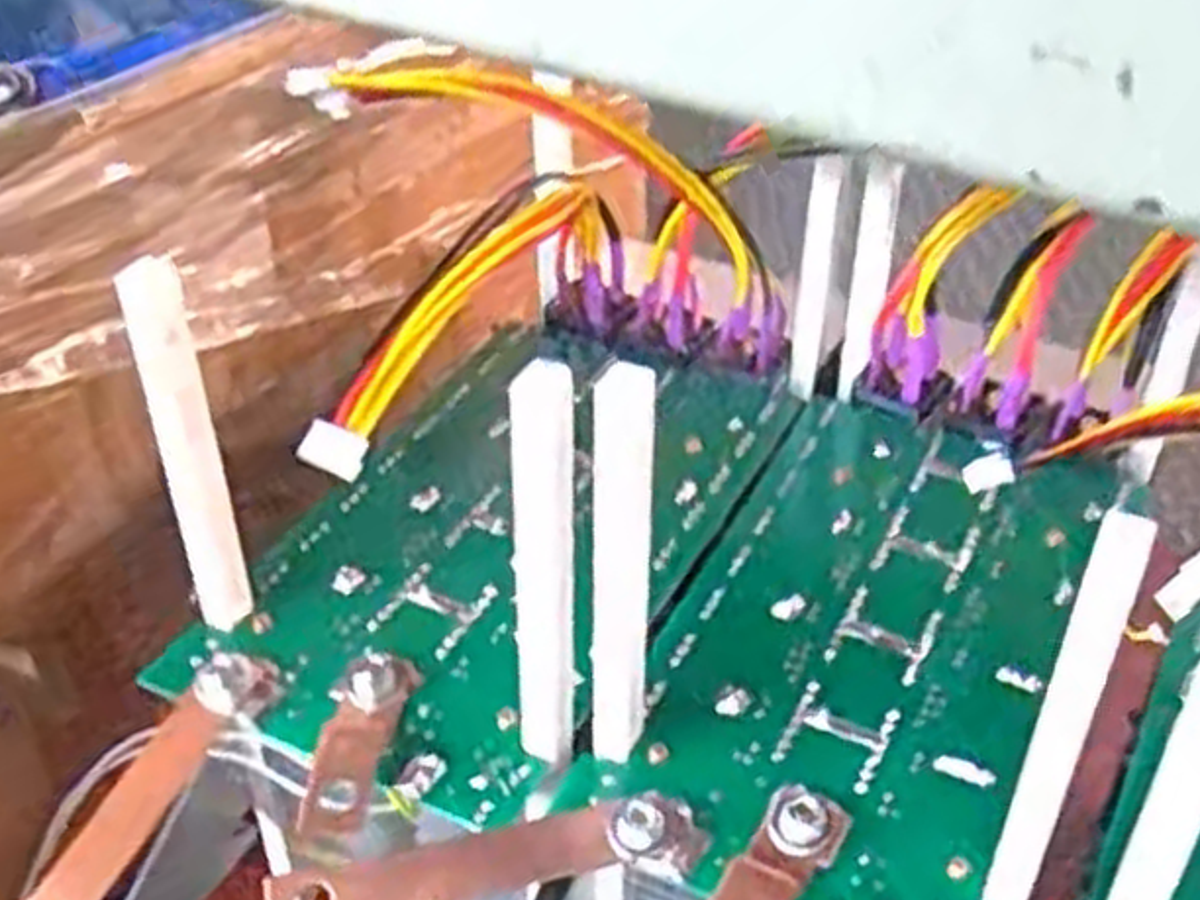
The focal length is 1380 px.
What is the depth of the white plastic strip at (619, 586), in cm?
36.8
